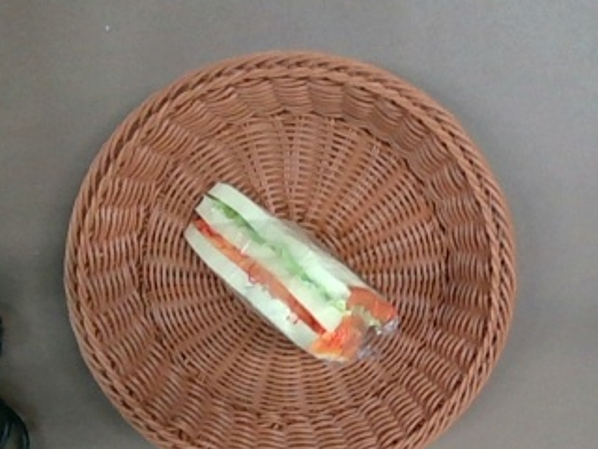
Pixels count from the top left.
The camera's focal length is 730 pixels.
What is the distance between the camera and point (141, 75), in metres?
About 0.507 metres

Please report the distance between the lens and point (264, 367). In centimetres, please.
About 50.9 centimetres

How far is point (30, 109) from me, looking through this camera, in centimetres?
About 50.5 centimetres

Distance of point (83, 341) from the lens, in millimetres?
About 476 millimetres

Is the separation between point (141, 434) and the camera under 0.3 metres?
No

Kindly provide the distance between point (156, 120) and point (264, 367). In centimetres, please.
About 18.2 centimetres

